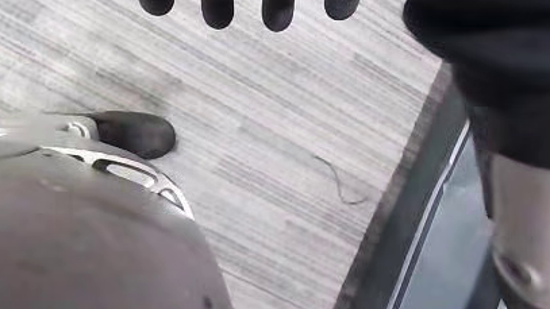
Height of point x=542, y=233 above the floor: 52cm
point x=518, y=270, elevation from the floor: 51cm
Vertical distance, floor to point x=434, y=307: 13cm
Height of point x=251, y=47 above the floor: 0cm
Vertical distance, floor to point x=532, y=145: 53cm
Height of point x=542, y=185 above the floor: 53cm
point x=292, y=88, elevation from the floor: 0cm
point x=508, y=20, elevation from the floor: 54cm
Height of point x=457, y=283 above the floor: 13cm
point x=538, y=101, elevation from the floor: 54cm
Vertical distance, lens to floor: 59cm
